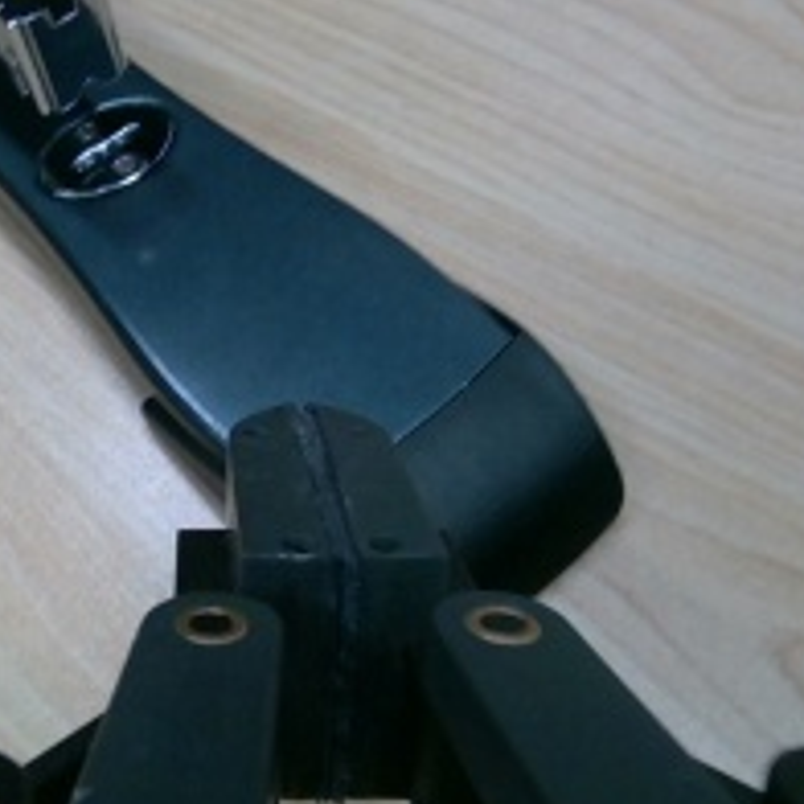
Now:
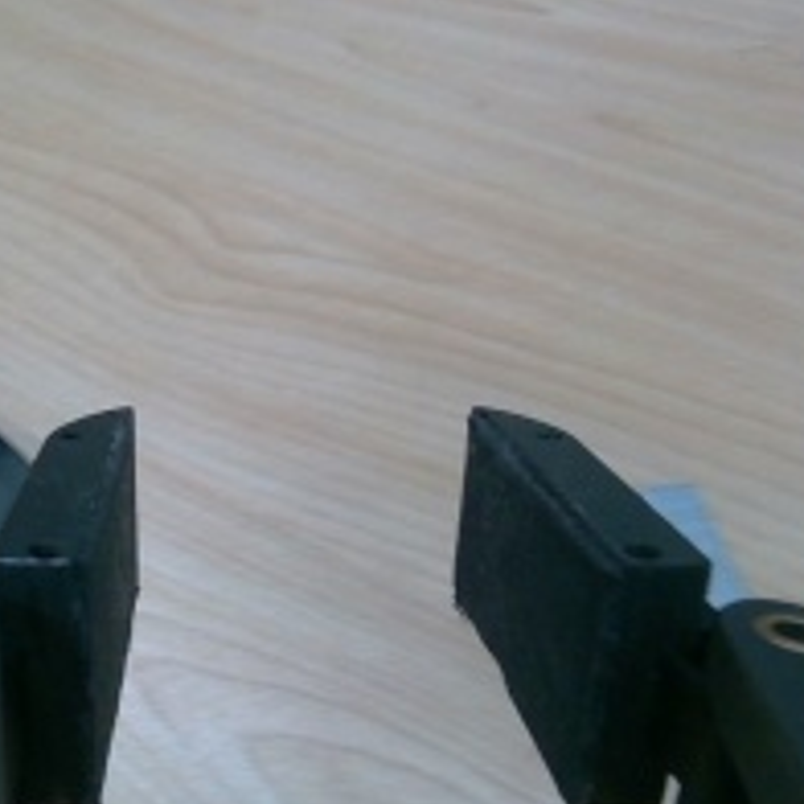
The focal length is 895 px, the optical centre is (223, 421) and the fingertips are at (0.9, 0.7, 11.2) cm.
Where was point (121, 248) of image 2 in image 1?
[655, 35]
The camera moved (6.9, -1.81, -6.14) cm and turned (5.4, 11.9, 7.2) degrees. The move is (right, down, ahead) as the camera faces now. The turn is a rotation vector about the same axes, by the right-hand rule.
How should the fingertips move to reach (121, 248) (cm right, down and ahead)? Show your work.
In image 1: (655, 35)
Lens distortion: small
With the camera's turn undone = (655, 35) rotated by (-5.4, -11.9, -7.2) degrees = (393, 119)
Shift in x = 393 - 121 = 272 px
Pixels from centre = 393 - 223 = 170 px
Depth = (focal length * move right - pixels from centre * move ahead) / shift = (895 * 6.9 - 170 * (-6.14)) / 272 = (6175.5 - (-1043.8)) / 272 = 7219.3 / 272 = 26.5 cm
Right of the camera = (x - centre x) * depth / focal length = (121 - 223) * 26.5 / 895 = -3.0 cm
Down from the camera = (y - centre y) * depth / focal length = (248 - 421) * 26.5 / 895 = -5.1 cm
From the fingertips = (right, down, depth) - fingertips = (-3.0, -5.1, 26.5) - (0.9, 0.7, 11.2) = (-3.9, -5.8, 15.3) cm
Would closing now pinch that exact spot? no
